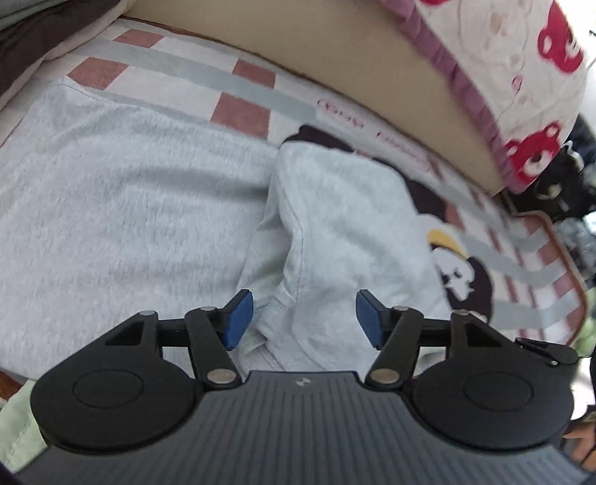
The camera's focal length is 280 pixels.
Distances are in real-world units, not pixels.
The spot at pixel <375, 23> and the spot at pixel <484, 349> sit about 49.1 centimetres from each other.
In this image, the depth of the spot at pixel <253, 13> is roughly 33.7 centimetres.
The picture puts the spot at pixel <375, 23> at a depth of 35.2 centimetres.
